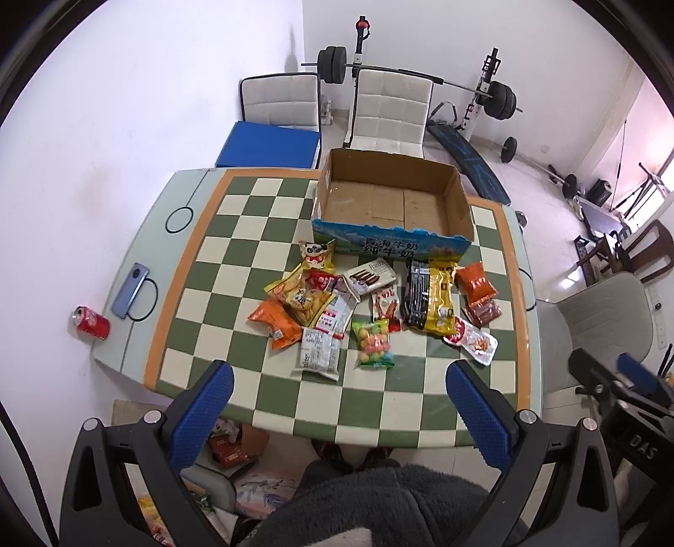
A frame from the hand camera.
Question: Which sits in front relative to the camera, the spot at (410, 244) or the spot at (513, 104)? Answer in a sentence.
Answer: Between the spot at (410, 244) and the spot at (513, 104), the one that comes first in depth is the spot at (410, 244).

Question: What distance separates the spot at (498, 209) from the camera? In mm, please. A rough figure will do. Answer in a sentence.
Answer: From the lens, the spot at (498, 209) is about 652 mm away.

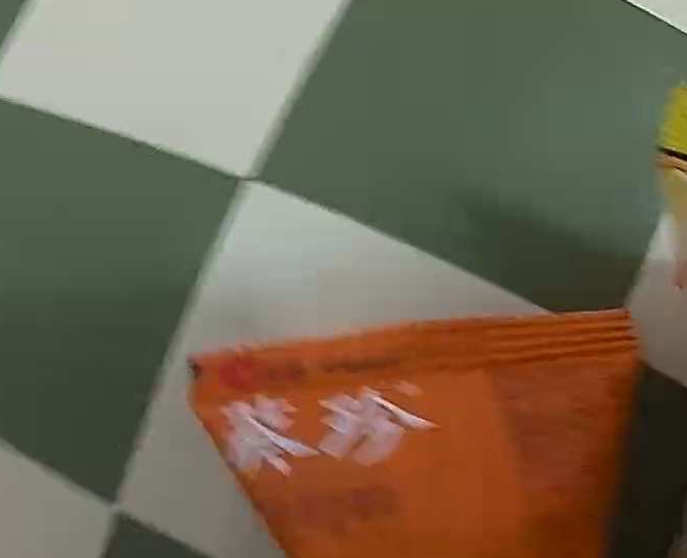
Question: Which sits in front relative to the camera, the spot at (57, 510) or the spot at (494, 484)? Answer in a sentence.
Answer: Between the spot at (57, 510) and the spot at (494, 484), the one that comes first in depth is the spot at (494, 484).

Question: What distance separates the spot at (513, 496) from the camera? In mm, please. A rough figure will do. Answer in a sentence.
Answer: From the lens, the spot at (513, 496) is about 81 mm away.

